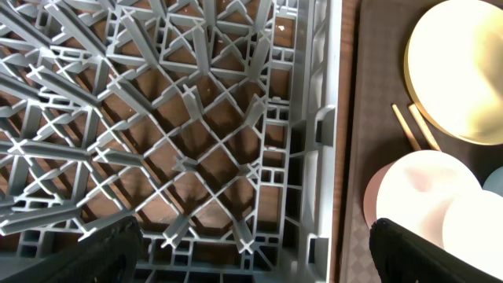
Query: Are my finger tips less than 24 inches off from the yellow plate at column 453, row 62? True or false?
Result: true
